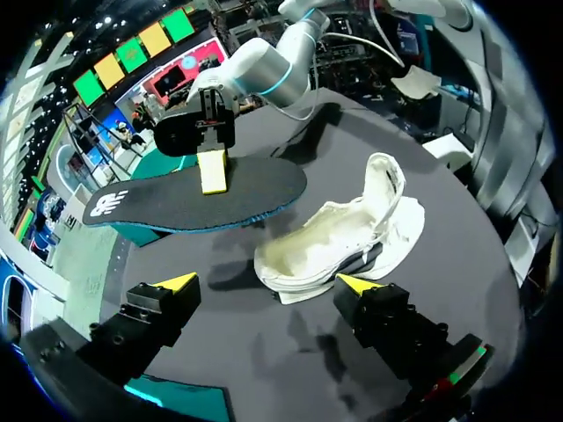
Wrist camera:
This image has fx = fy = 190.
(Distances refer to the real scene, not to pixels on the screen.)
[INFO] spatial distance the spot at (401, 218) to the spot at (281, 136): 47.6 centimetres
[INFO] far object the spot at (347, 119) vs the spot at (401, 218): the spot at (347, 119)
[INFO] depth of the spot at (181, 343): 26.4 centimetres
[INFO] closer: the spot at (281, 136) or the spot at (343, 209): the spot at (343, 209)
